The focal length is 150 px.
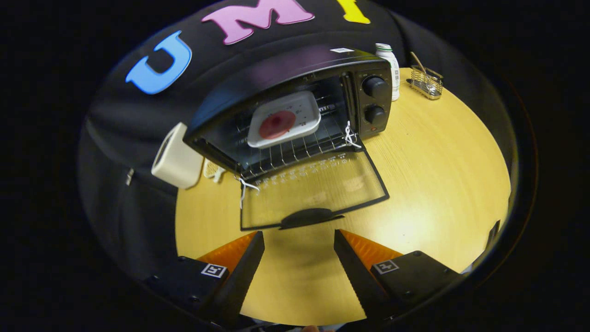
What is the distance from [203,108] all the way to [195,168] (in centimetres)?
31.3

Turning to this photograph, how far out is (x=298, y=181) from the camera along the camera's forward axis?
0.304 meters

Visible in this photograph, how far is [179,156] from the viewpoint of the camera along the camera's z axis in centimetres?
37.4

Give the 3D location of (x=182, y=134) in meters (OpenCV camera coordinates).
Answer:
(-0.409, -0.150, 0.397)

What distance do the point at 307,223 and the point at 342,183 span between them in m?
0.106

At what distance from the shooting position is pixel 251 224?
29.5 cm

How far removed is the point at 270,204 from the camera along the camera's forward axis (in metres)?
0.302

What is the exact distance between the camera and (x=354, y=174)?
0.887ft

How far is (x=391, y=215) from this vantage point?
0.211 meters

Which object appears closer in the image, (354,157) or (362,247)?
(362,247)

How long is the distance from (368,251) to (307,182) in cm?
21.3

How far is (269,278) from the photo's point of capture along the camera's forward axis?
22.4cm

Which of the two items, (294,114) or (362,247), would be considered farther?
(294,114)

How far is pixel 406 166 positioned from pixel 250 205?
34.2 centimetres

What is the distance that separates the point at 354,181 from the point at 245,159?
0.240 metres

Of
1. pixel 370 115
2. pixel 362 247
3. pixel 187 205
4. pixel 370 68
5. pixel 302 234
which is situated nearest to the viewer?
pixel 362 247

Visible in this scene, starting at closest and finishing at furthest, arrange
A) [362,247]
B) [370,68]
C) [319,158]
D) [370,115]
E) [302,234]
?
[362,247] → [370,68] → [370,115] → [302,234] → [319,158]

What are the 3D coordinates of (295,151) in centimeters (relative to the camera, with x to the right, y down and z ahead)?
(-0.7, -4.5, 28.4)

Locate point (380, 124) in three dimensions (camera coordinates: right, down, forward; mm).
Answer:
(136, -92, 217)

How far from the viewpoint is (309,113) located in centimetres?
26.3

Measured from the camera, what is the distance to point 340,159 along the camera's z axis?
29.4 centimetres

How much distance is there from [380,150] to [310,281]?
320 millimetres

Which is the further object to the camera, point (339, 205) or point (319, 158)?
point (319, 158)
